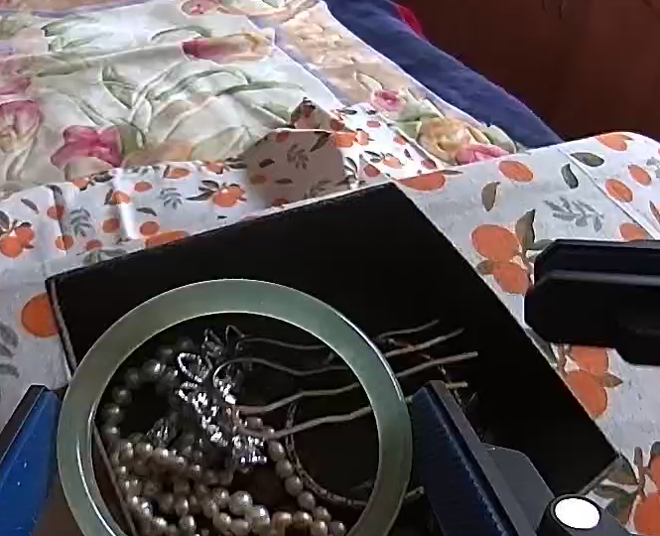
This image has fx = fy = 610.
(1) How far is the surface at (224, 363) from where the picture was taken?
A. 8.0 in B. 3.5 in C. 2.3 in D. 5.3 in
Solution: A. 8.0 in
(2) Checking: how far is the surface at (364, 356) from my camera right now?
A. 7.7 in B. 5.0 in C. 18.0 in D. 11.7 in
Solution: B. 5.0 in
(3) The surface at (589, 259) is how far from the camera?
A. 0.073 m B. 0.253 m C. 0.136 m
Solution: C. 0.136 m
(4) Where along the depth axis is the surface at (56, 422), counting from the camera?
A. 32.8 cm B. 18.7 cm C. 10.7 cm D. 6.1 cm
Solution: C. 10.7 cm
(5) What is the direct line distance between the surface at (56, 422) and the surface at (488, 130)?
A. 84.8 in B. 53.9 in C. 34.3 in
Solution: C. 34.3 in
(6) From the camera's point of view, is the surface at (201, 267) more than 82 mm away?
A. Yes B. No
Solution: A. Yes
